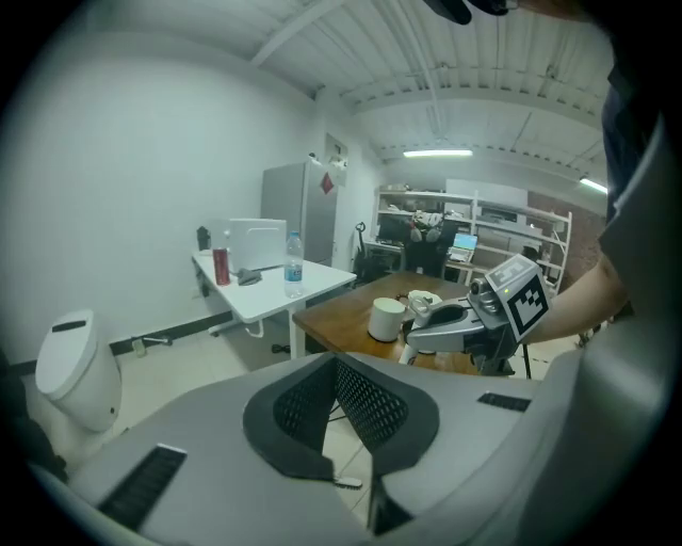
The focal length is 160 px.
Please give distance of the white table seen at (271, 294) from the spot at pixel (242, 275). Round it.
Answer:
7 inches
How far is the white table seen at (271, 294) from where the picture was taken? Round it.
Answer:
22 inches
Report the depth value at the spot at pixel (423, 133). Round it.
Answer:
90 inches
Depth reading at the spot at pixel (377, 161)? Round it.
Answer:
127 inches
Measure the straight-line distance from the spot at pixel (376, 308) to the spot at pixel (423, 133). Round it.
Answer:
140 inches
